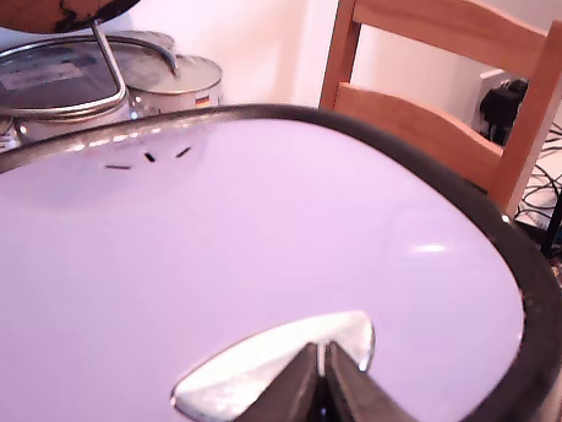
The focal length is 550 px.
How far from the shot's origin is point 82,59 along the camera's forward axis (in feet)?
1.92

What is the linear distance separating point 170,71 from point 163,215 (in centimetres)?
39.8

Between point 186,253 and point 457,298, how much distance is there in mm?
91

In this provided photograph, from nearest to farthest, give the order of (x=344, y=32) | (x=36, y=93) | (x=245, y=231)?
(x=245, y=231) → (x=36, y=93) → (x=344, y=32)

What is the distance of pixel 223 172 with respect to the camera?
0.765 feet

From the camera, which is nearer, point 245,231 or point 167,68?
point 245,231

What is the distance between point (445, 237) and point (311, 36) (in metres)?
0.71

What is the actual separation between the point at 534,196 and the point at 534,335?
1.13 meters

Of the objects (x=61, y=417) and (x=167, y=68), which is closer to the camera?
(x=61, y=417)

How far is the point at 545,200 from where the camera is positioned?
1.17 m

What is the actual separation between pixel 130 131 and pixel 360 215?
121mm

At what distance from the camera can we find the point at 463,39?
65.2cm

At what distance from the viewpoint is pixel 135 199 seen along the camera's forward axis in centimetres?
21.8

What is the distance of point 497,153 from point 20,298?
595mm

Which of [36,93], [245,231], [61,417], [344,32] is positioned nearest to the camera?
[61,417]

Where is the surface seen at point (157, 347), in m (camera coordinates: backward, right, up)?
(-0.157, -0.035, -0.039)

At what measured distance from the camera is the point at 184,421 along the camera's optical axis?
0.14m

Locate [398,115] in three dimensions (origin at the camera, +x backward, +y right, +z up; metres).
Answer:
(-0.766, 0.162, 0.131)

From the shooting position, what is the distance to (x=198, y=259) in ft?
0.62

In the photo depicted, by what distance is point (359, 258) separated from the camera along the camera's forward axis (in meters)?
0.19

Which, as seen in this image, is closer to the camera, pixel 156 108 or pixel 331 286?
pixel 331 286

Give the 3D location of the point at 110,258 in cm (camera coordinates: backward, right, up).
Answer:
(-18.9, -5.8, -1.6)

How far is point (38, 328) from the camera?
164mm
